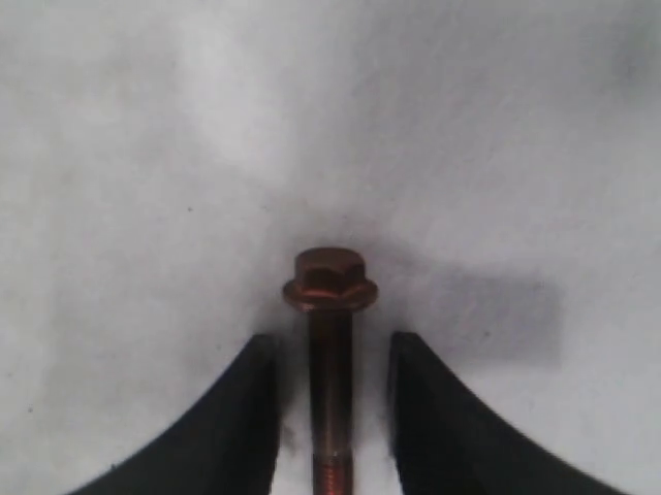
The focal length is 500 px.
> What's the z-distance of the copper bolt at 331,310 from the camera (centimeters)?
10.9 centimeters.
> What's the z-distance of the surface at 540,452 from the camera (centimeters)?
7.1 centimeters.
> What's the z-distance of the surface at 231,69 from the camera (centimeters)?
11.0 centimeters.
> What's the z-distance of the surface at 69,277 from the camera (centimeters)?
11.7 centimeters.
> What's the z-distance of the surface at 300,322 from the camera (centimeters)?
12.2 centimeters.
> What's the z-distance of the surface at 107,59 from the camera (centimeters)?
10.9 centimeters.
